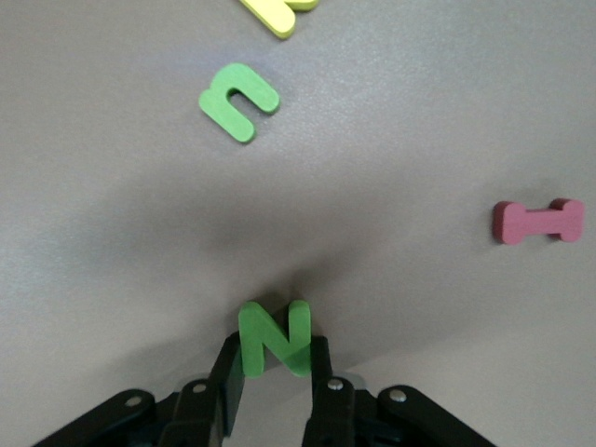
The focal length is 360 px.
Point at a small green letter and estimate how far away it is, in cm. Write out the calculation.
Location: (259, 331)
Edges: (241, 340), (310, 338)
Size in pixels = sqrt((310 - 241)**2 + (340 - 338)**2) = 69 px
Actual size ~ 2.8 cm
Distance = focal length * actual size / size in pixels = 360 * 2.8 / 69 = 14.6 cm
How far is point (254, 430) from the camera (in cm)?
16.2
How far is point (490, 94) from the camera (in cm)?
13.9
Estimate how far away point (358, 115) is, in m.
0.139
